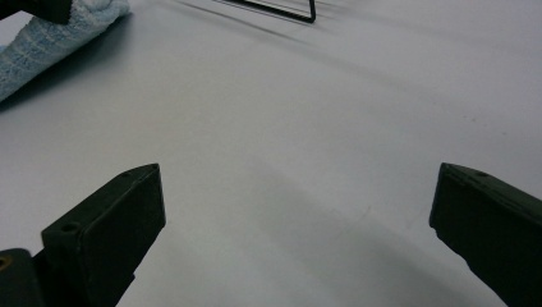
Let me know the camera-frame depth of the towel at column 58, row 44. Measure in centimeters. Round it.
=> around 26 cm
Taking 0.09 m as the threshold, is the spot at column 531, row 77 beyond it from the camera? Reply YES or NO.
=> YES
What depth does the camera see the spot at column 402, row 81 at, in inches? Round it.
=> around 7 in
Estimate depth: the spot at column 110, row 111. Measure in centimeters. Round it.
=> around 23 cm
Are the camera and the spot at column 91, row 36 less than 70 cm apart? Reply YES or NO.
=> YES
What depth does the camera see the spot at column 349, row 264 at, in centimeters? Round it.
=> around 12 cm
